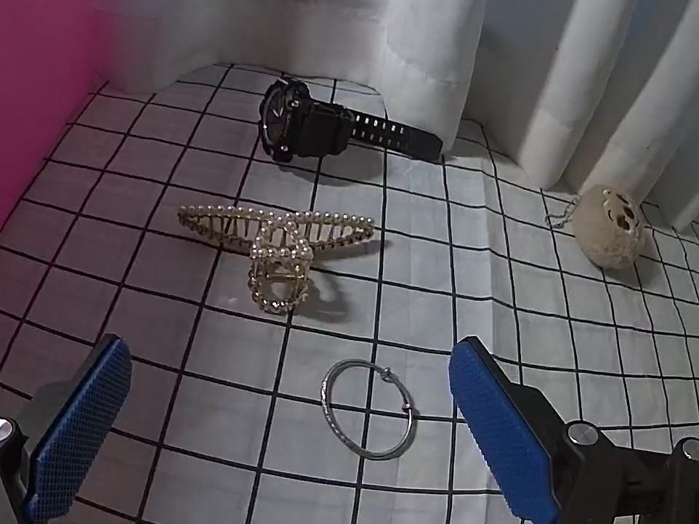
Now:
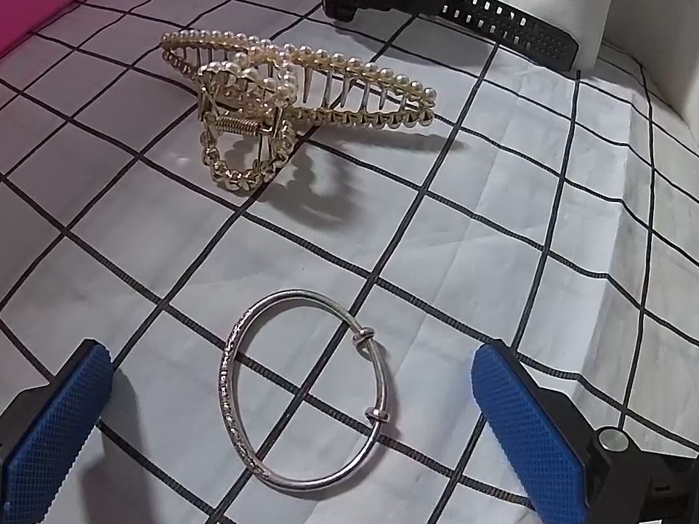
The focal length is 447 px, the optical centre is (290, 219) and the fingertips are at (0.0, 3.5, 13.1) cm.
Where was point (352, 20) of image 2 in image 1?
[291, 160]
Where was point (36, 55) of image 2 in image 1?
[41, 224]
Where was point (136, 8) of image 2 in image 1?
[108, 164]
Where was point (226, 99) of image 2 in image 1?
[272, 265]
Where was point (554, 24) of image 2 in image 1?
[424, 129]
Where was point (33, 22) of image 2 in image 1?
[20, 189]
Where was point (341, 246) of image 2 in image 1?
[351, 328]
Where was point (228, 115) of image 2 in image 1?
[274, 274]
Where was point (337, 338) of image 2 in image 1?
[371, 378]
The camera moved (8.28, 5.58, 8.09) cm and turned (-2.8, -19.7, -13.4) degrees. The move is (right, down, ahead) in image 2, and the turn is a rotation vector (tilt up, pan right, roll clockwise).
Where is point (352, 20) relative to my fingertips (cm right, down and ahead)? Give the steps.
Same point in image 1: (291, 160)
Lens distortion: too large to triangulate
Depth by eye ≈ 20.3 cm
Right of the camera ≈ 3.0 cm
Down from the camera ≈ -9.8 cm
Offset = (right, down, depth) - fingertips = (3.0, -9.8, 20.3) - (0.0, 3.5, 13.1) = (3.0, -13.3, 7.2) cm
Is that point where the fingertips would close? no
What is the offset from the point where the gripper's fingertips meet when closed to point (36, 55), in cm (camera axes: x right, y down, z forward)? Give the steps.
Same point in image 1: (41, 224)
Lens distortion: too large to triangulate
Depth by eye ≈ 21.0 cm
Right of the camera ≈ -14.3 cm
Down from the camera ≈ -9.3 cm
Offset = (right, down, depth) - fingertips = (-14.3, -9.3, 21.0) - (0.0, 3.5, 13.1) = (-14.3, -12.8, 7.9) cm
Is that point where the fingertips would close? no
